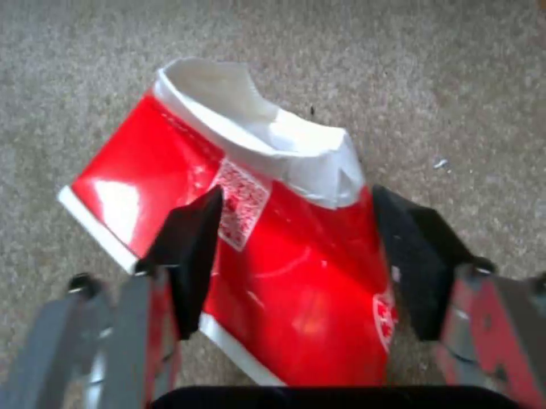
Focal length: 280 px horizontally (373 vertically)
Operator: Seen from the camera, which is farther off, the spot at pixel (127,215) or the spot at pixel (70,176)? Format: JSON
Robot: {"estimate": "spot at pixel (70,176)"}
Operator: I want the one farther from the camera, the spot at pixel (295,363) or the spot at pixel (27,242). Format: JSON
Robot: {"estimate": "spot at pixel (27,242)"}
Operator: Is the gap between the camera and the spot at pixel (217,296) smaller than 7 centimetres? Format: JSON
Robot: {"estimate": false}
Operator: From the spot at pixel (295,363), how far is the spot at pixel (27,242) (cm)? Format: JSON
Robot: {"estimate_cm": 15.7}
Operator: Of the spot at pixel (140,211) and the spot at pixel (495,364), which lies nearer to the camera? Format: JSON
Robot: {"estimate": "spot at pixel (495,364)"}
Operator: Measure the straight-line distance from the spot at pixel (140,211) to the spot at pixel (70,176). In cm, please. Format: JSON
Robot: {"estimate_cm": 7.5}
